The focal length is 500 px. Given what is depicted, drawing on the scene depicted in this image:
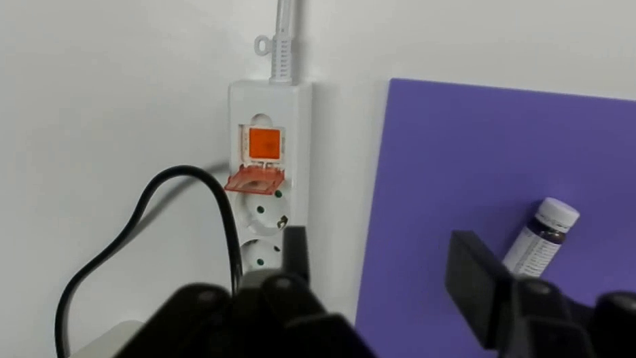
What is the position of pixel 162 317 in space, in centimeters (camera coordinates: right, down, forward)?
(-3.4, 3.0, 10.6)

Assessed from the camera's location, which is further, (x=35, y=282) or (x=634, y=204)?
(x=35, y=282)

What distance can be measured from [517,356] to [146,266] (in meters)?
0.376

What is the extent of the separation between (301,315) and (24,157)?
1.333 ft

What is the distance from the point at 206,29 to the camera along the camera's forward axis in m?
0.355

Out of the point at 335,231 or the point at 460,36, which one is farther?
the point at 335,231

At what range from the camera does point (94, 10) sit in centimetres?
37.0

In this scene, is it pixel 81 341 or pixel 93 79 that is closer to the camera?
pixel 93 79

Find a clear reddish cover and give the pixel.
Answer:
(255,181)

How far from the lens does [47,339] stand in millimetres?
477

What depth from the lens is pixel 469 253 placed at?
0.151 m

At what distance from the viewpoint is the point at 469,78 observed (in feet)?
1.073

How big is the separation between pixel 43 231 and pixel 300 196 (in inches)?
10.02

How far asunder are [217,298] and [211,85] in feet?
0.904

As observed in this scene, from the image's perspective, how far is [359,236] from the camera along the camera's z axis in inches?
14.70

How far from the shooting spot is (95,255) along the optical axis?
433 millimetres

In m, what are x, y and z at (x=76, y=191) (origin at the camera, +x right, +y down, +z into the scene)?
(-0.209, 0.011, 0.419)

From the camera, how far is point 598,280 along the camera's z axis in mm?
342
